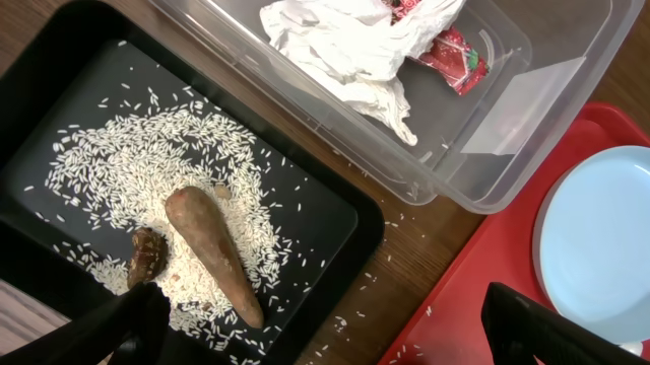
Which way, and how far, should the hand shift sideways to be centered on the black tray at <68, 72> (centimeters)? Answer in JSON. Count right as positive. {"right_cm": -19.3}
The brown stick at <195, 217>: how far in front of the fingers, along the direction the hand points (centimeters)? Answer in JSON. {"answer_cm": 12.7}
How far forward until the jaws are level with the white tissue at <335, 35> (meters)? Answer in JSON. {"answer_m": 0.206}
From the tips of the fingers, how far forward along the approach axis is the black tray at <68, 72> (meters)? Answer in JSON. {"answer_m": 0.185}
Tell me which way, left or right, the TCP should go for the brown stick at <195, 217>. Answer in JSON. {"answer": "left"}
